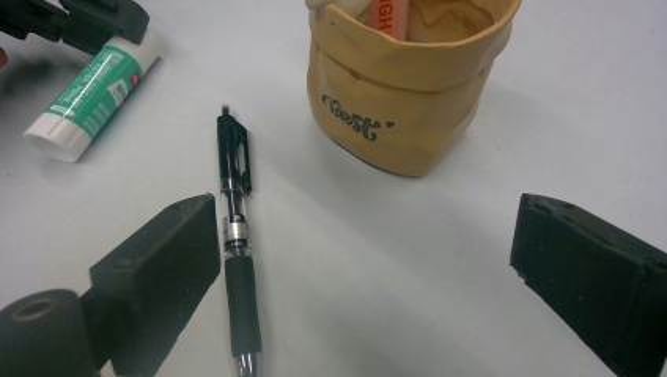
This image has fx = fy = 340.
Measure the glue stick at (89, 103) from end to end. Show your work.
Real span ~ 10.1 cm
Edges: (44, 153), (155, 33)
Span in the image = sqrt((155 - 44)**2 + (153 - 33)**2) = 163 px
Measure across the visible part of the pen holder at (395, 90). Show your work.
Real span ~ 7.6 cm
Edges: (309, 87), (482, 87)
Span in the image = 482 - 309 = 173 px
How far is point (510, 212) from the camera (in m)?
0.16
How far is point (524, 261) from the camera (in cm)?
8.7
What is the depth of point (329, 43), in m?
0.13
